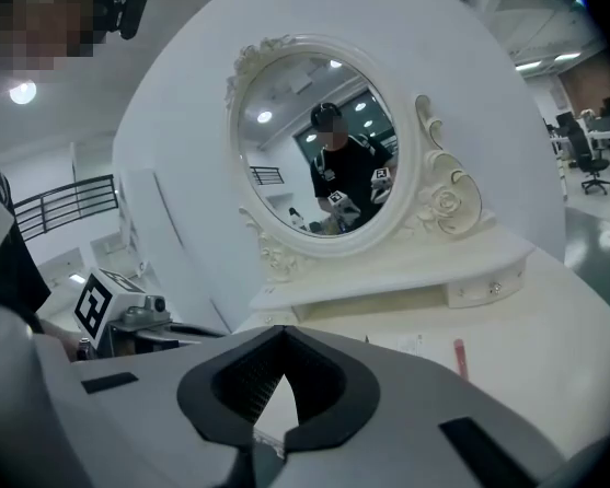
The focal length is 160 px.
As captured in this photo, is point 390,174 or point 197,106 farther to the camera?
point 197,106

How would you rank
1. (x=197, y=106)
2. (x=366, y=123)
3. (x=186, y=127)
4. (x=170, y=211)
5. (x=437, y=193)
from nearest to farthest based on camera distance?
(x=437, y=193) < (x=366, y=123) < (x=197, y=106) < (x=186, y=127) < (x=170, y=211)

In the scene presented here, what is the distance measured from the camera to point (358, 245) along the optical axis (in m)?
0.42

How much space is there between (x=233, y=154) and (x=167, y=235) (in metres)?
0.81

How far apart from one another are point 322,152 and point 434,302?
462 millimetres

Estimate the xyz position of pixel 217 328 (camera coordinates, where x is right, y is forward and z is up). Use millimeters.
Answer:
(-608, 993, -603)

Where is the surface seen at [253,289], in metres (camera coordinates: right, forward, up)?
(-0.244, 0.748, -0.218)

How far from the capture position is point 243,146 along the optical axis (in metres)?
0.50

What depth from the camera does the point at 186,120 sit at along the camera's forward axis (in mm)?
604

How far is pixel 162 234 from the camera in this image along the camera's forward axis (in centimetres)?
85.9

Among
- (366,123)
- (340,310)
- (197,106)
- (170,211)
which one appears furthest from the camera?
(170,211)

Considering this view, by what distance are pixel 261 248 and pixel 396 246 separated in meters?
0.44

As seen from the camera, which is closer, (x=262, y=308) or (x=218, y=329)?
(x=262, y=308)

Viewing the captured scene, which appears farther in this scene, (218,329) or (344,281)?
(218,329)

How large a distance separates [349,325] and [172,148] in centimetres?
121.8

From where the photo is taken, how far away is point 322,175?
0.45m

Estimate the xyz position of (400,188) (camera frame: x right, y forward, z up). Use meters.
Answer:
(0.215, 0.340, 0.123)

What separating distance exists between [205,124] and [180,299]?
100.3cm

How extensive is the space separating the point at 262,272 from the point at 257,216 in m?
0.26

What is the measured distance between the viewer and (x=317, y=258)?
19.87 inches

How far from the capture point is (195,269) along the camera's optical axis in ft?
3.23

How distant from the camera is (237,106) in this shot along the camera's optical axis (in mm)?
430

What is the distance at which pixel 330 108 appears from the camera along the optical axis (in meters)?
0.37
